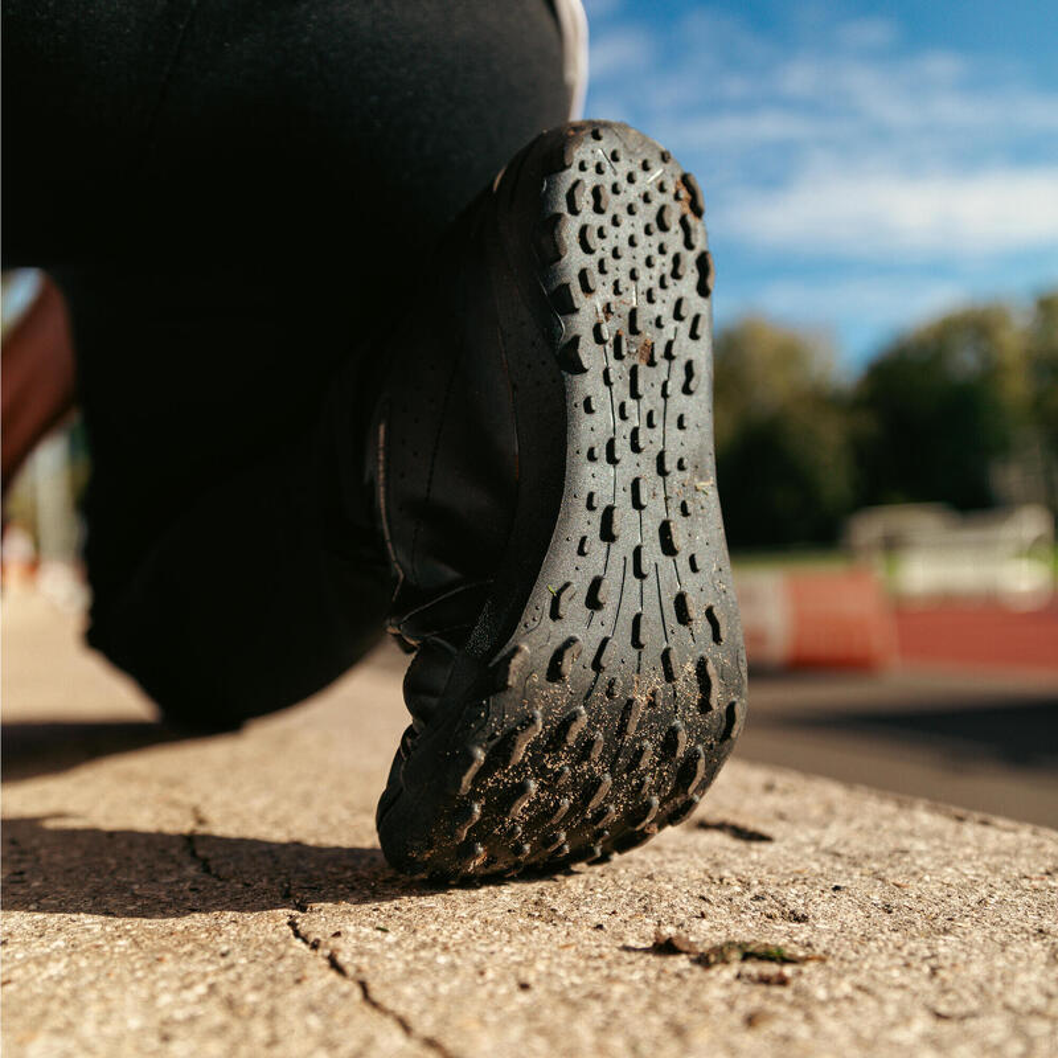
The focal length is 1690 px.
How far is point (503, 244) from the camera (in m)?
0.562
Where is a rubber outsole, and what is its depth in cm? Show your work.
Position in the image: (611, 552)
Edges: (553, 864), (653, 144)
Size in the image = sqrt((653 - 553)**2 + (864 - 144)**2) = 727 px
True size ~ 24.0 cm
Depth = focal length * true size / size in the image = 1690 * 24.0 / 727 = 55.8 cm
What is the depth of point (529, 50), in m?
0.574
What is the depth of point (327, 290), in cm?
58.1
